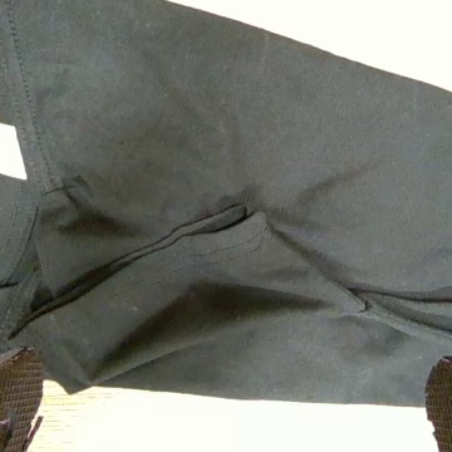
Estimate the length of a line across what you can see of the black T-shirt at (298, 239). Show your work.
Physical size ≈ 21.7 cm
Edge pixels: (291, 400), (307, 47)
Size in pixels = √((307 - 291)² + (400 - 47)²) = 353 px
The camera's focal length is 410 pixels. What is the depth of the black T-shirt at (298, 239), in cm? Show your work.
Depth = focal length × physical size / size in pixels = 410 × 21.7 / 353 = 25.2 cm
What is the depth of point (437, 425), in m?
0.09
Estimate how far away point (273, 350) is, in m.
0.26
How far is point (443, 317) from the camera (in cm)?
26.0
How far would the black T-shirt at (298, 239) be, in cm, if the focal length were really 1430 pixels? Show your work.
Depth = focal length × physical size / size in pixels = 1430 × 21.7 / 353 = 87.9 cm
